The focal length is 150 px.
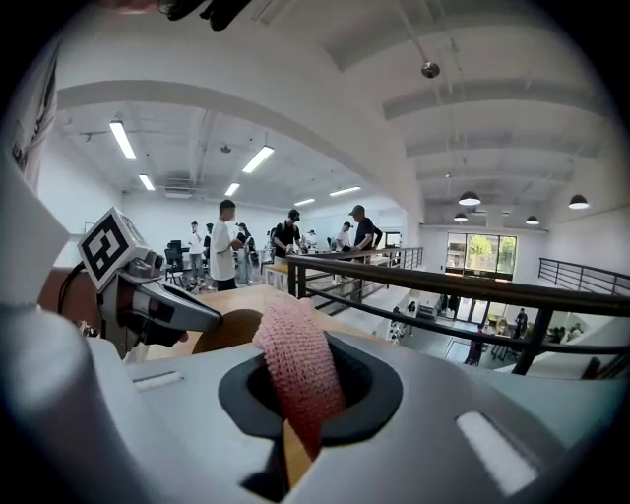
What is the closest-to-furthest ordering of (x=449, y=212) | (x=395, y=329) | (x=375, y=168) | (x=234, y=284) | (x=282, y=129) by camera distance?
1. (x=282, y=129)
2. (x=234, y=284)
3. (x=375, y=168)
4. (x=395, y=329)
5. (x=449, y=212)

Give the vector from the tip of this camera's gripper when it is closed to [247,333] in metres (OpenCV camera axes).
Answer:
(-0.075, 0.042, 0.056)

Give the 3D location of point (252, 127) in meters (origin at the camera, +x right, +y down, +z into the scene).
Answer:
(-1.347, -2.803, 2.501)

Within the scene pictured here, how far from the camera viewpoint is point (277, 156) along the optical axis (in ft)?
12.376

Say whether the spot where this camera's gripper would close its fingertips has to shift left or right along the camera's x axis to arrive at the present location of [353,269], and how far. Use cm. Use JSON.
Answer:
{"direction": "right", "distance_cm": 22.5}

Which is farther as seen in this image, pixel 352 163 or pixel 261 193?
pixel 261 193

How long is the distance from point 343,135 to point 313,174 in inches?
153.87

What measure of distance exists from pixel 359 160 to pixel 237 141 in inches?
124.27

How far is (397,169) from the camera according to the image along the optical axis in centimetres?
272.1

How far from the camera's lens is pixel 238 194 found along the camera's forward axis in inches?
219.50

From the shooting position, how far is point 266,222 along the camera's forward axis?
6.466 m

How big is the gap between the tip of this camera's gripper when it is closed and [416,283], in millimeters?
653

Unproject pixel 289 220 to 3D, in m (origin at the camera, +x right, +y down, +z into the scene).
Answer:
(-0.399, -0.572, 2.362)

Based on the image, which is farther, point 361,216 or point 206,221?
point 206,221

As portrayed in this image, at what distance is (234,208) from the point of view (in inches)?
65.52

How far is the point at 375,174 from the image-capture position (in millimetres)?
2045

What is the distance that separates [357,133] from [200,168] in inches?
180.23

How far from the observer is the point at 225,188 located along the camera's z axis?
16.732 feet

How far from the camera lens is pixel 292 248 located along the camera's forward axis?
242.2 cm

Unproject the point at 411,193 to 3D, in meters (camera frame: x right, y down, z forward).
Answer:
(2.918, -1.883, 3.805)

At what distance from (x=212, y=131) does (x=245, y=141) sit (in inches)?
37.00

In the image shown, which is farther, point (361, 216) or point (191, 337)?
point (361, 216)

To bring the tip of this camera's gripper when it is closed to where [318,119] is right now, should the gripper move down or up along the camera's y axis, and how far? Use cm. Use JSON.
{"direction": "up", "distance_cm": 140.2}

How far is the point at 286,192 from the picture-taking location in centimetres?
678.7

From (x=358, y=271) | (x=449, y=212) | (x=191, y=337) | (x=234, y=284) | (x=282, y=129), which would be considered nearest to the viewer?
(x=191, y=337)

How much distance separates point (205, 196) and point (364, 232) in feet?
19.413

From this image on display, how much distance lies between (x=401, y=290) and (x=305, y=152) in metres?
4.490
